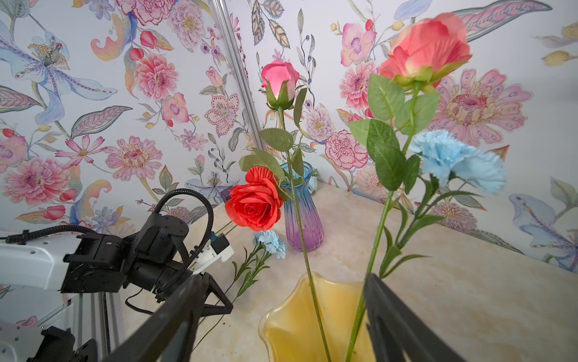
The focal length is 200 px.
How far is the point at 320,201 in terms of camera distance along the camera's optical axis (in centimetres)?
71.6

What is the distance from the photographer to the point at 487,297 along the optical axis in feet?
1.255

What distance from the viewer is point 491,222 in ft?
1.476

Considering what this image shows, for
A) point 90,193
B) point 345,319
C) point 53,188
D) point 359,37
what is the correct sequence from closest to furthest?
point 345,319
point 359,37
point 53,188
point 90,193

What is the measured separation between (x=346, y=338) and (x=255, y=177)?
226 mm

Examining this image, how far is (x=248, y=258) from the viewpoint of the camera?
0.573 meters

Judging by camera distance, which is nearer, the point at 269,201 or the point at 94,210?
the point at 269,201

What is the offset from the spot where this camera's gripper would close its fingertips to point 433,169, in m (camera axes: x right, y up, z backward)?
(0.121, 0.054, -0.068)

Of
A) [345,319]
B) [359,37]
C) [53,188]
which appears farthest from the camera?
[53,188]

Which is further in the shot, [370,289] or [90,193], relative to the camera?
[90,193]

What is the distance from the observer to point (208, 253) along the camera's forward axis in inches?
15.78

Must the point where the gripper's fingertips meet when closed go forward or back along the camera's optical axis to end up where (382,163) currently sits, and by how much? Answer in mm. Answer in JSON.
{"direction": "forward", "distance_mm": 119}

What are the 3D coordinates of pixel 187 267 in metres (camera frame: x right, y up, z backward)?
(-0.163, -0.151, -0.349)

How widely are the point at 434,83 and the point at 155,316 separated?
0.311 meters

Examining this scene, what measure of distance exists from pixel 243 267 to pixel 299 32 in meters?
0.633

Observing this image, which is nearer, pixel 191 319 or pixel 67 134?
pixel 191 319

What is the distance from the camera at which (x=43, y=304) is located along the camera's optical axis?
59.6cm

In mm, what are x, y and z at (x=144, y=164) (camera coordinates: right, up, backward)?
(-472, 28, -692)

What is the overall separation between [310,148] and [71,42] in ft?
2.379

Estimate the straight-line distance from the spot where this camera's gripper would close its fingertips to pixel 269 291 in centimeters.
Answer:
46.0

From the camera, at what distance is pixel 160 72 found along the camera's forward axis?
2.184 ft

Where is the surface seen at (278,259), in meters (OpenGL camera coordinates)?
(-0.010, -0.224, -0.565)

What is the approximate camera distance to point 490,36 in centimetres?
32.8

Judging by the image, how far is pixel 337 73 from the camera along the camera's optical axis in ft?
1.782

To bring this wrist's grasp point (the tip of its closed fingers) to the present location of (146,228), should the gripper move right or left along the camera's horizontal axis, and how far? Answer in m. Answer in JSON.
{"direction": "left", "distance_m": 0.219}

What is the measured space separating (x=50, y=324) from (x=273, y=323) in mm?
783
